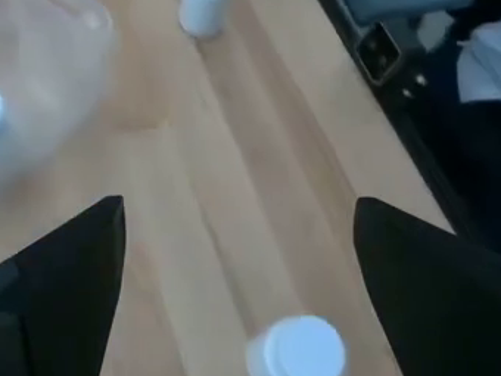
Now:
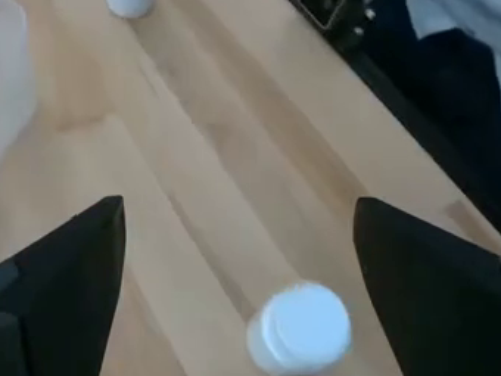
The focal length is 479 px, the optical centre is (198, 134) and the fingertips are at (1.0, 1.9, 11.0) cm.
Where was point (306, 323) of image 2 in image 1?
[305, 353]
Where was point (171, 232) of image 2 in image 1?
[196, 241]
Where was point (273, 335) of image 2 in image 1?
[273, 358]
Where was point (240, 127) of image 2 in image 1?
[278, 159]
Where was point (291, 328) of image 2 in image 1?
[290, 354]
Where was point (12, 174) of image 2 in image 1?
[65, 159]
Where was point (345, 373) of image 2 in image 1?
out of view
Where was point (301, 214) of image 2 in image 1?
[317, 251]
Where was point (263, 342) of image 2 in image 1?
[263, 362]
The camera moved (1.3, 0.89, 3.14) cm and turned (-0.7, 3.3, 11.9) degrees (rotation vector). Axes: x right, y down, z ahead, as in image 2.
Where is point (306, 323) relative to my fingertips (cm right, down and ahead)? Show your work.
Same point in image 1: (305, 353)
Lens distortion: small
Corrected for the turn = (305, 353) rotated by (0.7, -3.3, -11.9) degrees = (317, 320)
Shift in x = 317 - 306 = 11 px
Pixels from centre = 317 - 198 = 119 px
Depth = (focal length × move right - pixels from centre × move ahead) / shift = (479 × 1.3 - 119 × 3.14) / 11 = (622.7 - 373.66) / 11 = 249.04 / 11 = 22.6 cm
Right of the camera = (x - centre x) × depth / focal length = (306 - 198) × 22.6 / 479 = 5.1 cm
Down from the camera = (y - centre y) × depth / focal length = (323 - 134) × 22.6 / 479 = 8.9 cm
Offset = (right, down, depth) - fingertips = (5.1, 8.9, 22.6) - (1.0, 1.9, 11.0) = (4.1, 7.0, 11.6) cm
Would the fingertips close on that exact spot? no
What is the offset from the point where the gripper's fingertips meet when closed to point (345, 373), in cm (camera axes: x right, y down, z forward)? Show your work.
Same point in image 1: out of view, so can't triangulate
Estimated depth ≈ 28.8 cm
Right of the camera = (x - centre x) × depth / focal length = (345 - 198) × 28.8 / 479 = 8.8 cm
Down from the camera = (y - centre y) × depth / focal length = (373 - 134) × 28.8 / 479 = 14.4 cm
Offset = (right, down, depth) - fingertips = (8.8, 14.4, 28.8) - (1.0, 1.9, 11.0) = (7.8, 12.5, 17.8) cm
Would the fingertips close on that exact spot? no
